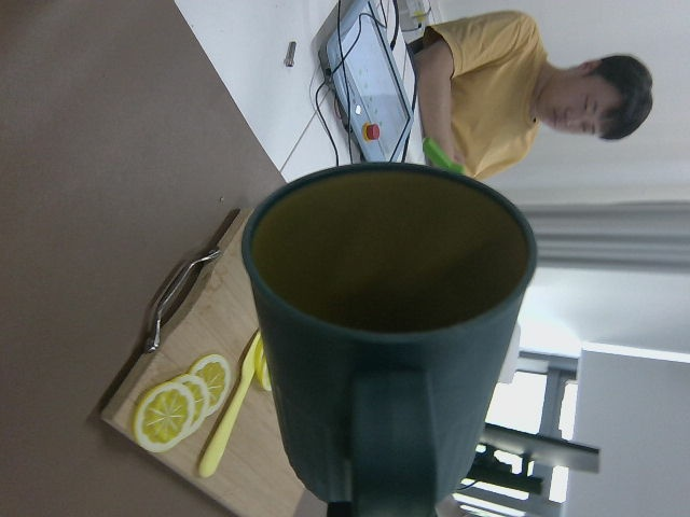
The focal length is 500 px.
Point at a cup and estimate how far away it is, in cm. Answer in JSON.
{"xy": [391, 269], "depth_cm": 17.7}
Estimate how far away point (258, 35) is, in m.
0.697
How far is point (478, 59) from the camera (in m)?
1.277
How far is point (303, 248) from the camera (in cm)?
16.6
